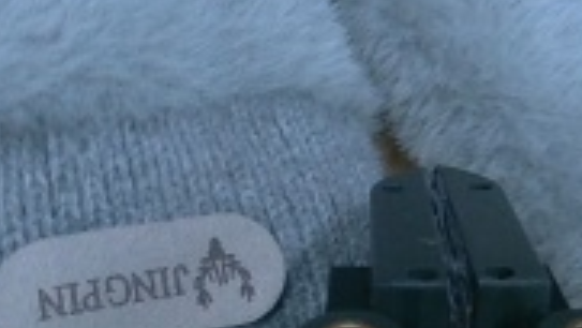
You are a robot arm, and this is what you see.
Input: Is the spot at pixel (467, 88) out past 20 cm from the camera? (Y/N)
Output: N
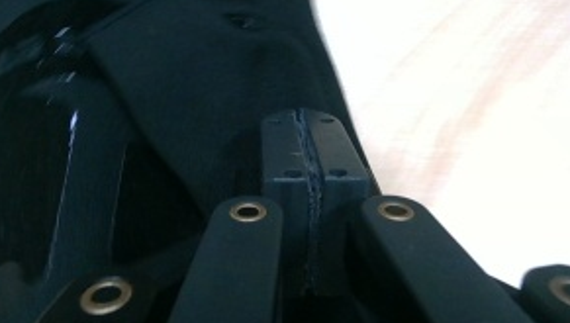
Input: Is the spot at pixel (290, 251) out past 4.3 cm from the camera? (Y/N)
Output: Y
